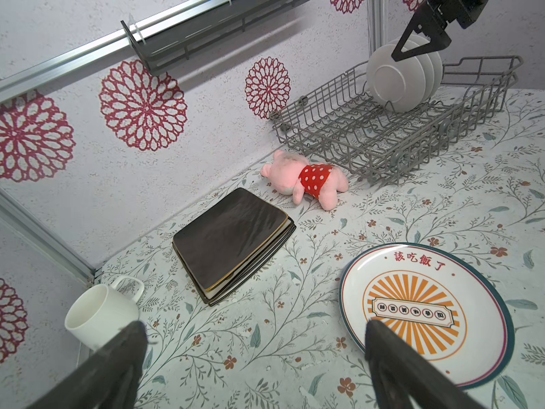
Q: depth check: the spot at (196, 14) beyond the spot at (360, 133)?
A: nope
Q: depth check: the spot at (508, 96) beyond the spot at (78, 94)?
A: yep
Q: depth check: the spot at (503, 208) beyond the spot at (469, 284)?
A: yep
